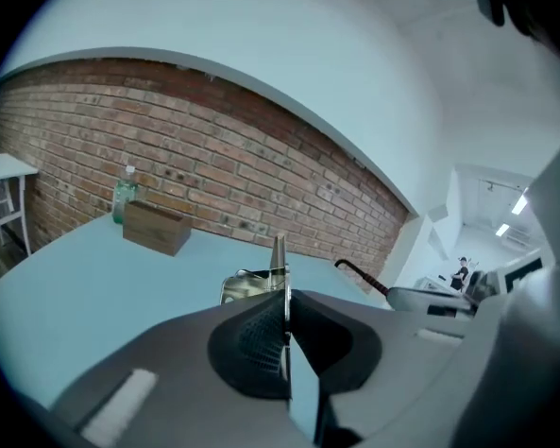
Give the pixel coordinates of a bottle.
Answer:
(126, 191)

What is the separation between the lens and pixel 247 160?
60.3 centimetres

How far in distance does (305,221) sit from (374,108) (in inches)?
30.59

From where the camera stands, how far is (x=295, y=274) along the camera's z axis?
1.959ft

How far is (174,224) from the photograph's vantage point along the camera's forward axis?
1.170 ft

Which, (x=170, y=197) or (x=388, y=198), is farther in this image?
(x=388, y=198)

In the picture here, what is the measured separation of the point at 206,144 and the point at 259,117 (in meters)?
0.263

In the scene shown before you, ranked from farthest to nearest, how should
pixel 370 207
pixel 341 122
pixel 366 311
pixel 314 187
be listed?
1. pixel 370 207
2. pixel 314 187
3. pixel 341 122
4. pixel 366 311

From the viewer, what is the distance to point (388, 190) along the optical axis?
963 mm

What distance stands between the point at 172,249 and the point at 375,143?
1040 millimetres

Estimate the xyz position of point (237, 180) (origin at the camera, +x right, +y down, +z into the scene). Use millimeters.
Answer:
(-194, -194, 618)

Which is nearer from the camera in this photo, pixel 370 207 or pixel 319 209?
pixel 319 209

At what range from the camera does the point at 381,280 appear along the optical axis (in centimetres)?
127.8

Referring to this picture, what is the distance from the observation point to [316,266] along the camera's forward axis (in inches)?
30.47

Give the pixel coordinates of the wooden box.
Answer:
(155, 227)

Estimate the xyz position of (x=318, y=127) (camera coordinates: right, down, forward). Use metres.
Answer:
(0.181, -0.467, 0.586)

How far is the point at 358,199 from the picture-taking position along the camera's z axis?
88.2 cm

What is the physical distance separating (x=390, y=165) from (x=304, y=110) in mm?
654

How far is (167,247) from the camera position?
36.7 centimetres
